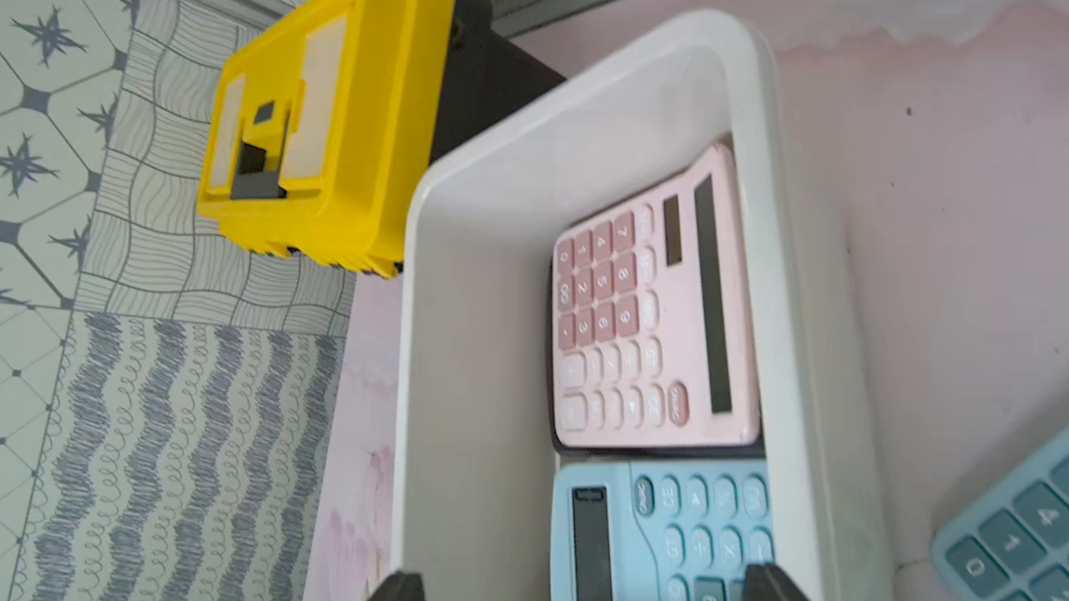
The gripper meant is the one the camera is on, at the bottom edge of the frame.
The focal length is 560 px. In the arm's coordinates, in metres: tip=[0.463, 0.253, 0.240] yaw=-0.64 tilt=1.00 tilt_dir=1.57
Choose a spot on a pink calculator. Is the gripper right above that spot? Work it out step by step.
Pink calculator: at (654, 371)
Spot straight below the gripper: (917, 510)
Gap right in the image ~ -0.083 m
Gap up in the image ~ 0.056 m
Image right, in the arm's axes = (cos(yaw), sin(yaw)) = (cos(-0.64), sin(-0.64)) = (0.802, -0.597)
Image up, in the arm's axes = (-sin(yaw), cos(yaw)) = (0.597, 0.802)
Move = gap right * image right + gap up * image up = -0.083 * (0.802, -0.597) + 0.056 * (0.597, 0.802) = (-0.033, 0.094) m
Goal = tip + move = (0.463, 0.253) + (-0.033, 0.094) = (0.430, 0.347) m
Distance to move = sqrt((-0.033)**2 + 0.094**2) = 0.100 m
Lined up (within 0.02 m)? 0.100 >= 0.02, so no
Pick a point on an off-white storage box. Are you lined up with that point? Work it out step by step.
Off-white storage box: at (621, 128)
Spot straight below the gripper: (917, 510)
Gap right in the image ~ -0.067 m
Gap up in the image ~ 0.150 m
Image right, in the arm's axes = (cos(yaw), sin(yaw)) = (cos(-0.64), sin(-0.64)) = (0.802, -0.597)
Image up, in the arm's axes = (-sin(yaw), cos(yaw)) = (0.597, 0.802)
Move = gap right * image right + gap up * image up = -0.067 * (0.802, -0.597) + 0.150 * (0.597, 0.802) = (0.036, 0.160) m
Goal = tip + move = (0.463, 0.253) + (0.036, 0.160) = (0.499, 0.413) m
Distance to move = sqrt(0.036**2 + 0.160**2) = 0.164 m
Lined up (within 0.02 m)? 0.164 >= 0.02, so no
